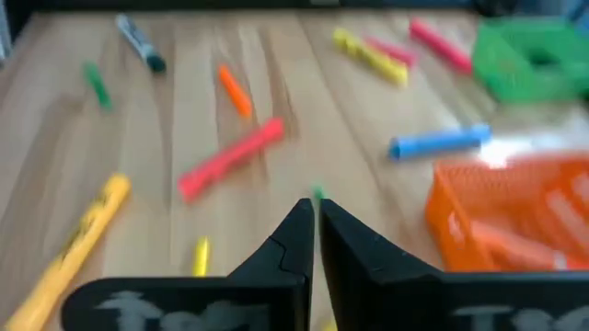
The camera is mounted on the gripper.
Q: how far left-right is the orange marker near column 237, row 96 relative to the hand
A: left 2.9 inches
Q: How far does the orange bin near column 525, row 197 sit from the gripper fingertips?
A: ~10.6 inches
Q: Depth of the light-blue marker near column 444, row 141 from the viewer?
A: ~12.3 inches
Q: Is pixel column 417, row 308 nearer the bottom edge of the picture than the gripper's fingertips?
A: yes
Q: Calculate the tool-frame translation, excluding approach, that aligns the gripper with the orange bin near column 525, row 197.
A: right 8.2 inches and down 2.9 inches
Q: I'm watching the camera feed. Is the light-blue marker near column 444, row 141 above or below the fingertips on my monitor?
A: above
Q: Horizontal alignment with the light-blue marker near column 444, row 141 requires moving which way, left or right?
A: right
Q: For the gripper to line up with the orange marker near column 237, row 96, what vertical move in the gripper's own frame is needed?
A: up 0.3 inches
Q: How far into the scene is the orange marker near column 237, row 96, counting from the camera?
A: ~13.2 inches
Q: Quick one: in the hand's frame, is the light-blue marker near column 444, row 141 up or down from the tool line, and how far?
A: down 1.3 inches
